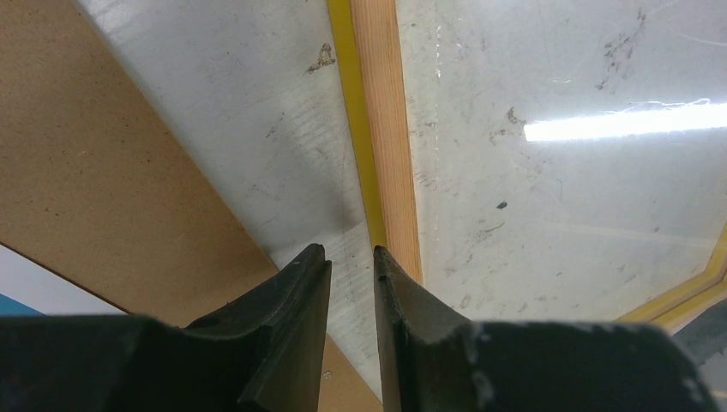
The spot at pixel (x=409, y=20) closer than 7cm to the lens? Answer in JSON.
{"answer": false}
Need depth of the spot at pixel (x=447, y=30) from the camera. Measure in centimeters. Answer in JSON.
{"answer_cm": 14.1}
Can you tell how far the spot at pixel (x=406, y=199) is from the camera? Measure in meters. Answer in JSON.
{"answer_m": 0.165}
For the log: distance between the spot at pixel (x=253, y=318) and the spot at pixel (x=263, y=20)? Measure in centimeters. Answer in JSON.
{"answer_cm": 9.1}
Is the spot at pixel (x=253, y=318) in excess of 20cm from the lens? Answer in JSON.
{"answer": false}
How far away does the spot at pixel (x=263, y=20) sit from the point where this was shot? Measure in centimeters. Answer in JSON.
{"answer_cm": 11.6}
